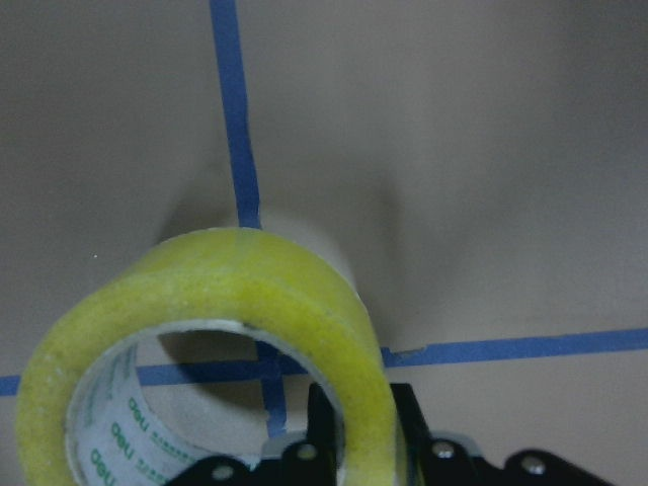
Relative to where the gripper currently aims, the roll seen at x=88, y=430 lies 92 millimeters left and 5 millimeters down.
The depth of the roll seen at x=88, y=430 is 158 millimeters.
